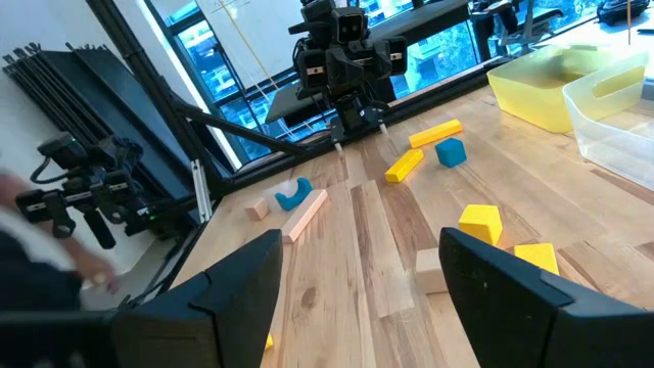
In the end effector's frame, what is the left/right and up/down move toward the plain tan block at x=430, y=277? No need to be exact.
Jog 75 mm right and 125 mm down.
Does reaching the blue cube at x=451, y=151 mean moving the hand left or right?
Looks like right.
How far into the scene is the blue cube at x=451, y=151, counting from the camera? No need to be exact.
Around 475 mm.
What is the remaining forward travel for the fingers to reach the plain tan block at x=430, y=277? No need to be exact.
Roughly 152 mm ahead of the tips.
